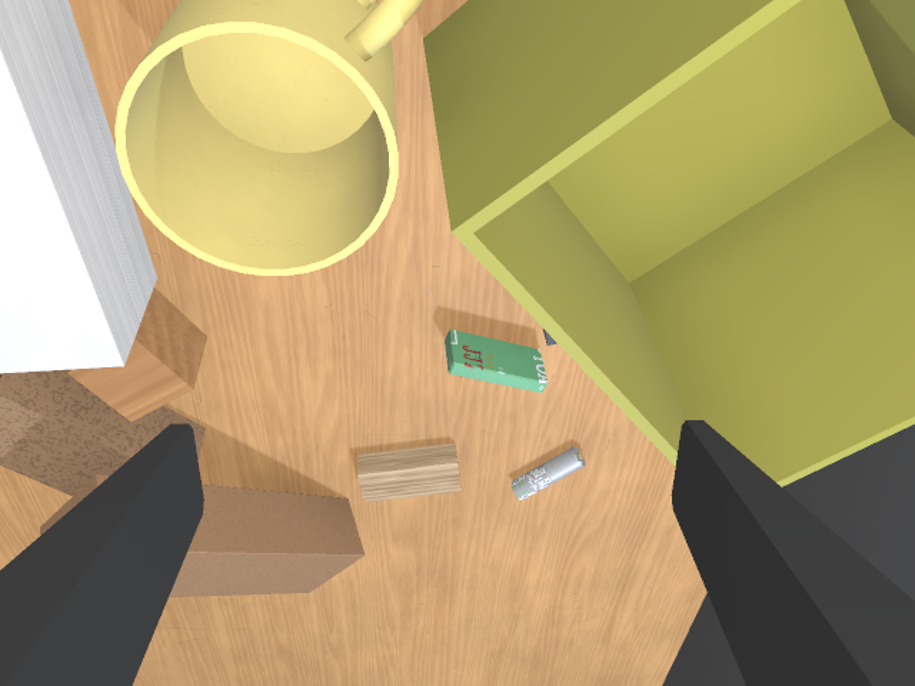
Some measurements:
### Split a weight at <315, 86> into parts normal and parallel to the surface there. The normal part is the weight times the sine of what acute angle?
around 90 deg

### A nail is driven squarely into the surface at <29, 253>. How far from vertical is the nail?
around 0 deg

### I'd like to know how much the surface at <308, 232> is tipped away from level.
around 90 deg

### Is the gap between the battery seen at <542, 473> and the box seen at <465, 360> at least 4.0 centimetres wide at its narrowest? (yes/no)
yes

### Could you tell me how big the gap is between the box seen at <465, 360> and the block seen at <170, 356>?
around 12.8 centimetres

